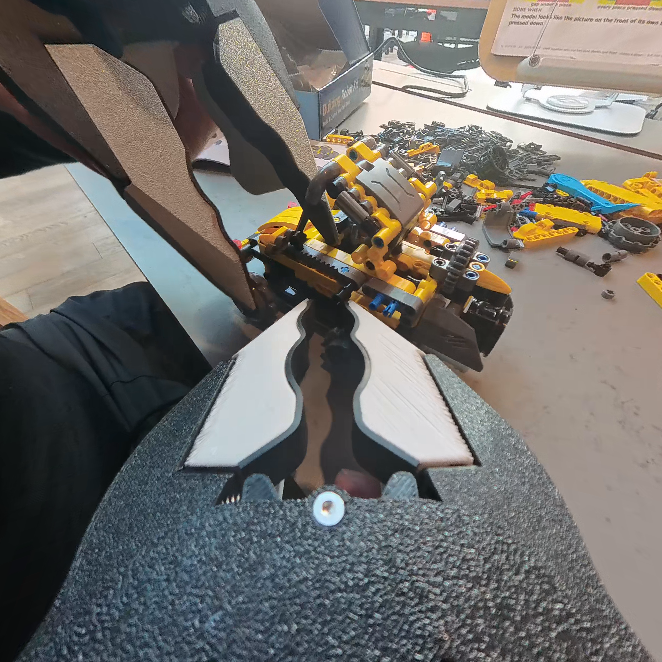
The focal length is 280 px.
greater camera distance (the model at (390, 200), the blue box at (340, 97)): The blue box.
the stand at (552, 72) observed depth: 0.369 m.
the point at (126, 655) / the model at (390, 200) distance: 0.154 m.
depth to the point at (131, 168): 0.096 m.
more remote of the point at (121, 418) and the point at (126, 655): The point at (121, 418).
